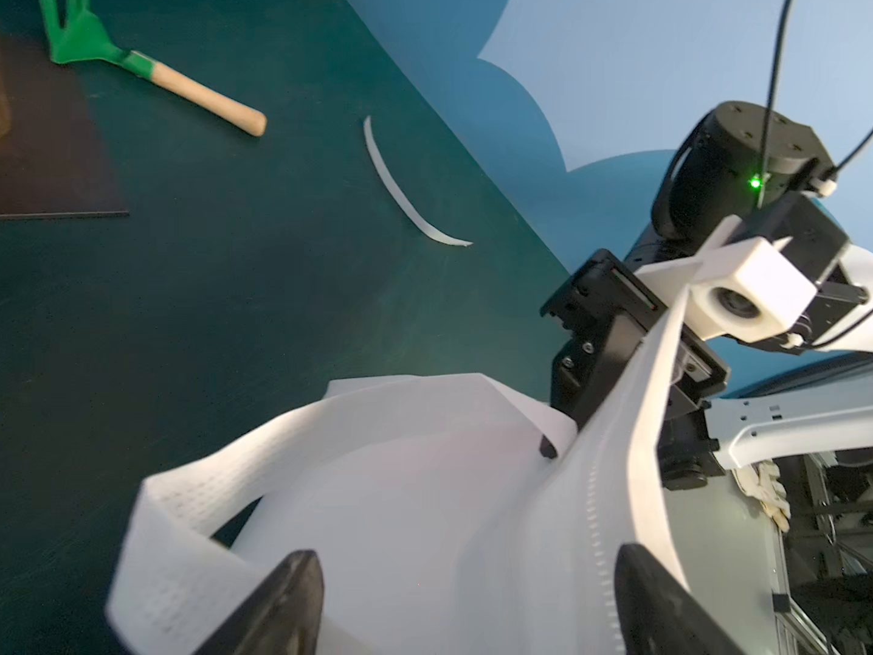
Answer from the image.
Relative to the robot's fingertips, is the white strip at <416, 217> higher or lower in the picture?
Higher
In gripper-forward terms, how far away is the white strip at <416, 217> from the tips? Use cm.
42.1 cm
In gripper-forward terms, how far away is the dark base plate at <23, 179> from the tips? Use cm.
21.3 cm
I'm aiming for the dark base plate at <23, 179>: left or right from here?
Left
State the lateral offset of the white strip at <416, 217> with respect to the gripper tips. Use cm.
Left 6.6 cm
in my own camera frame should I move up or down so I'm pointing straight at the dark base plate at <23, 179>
Up
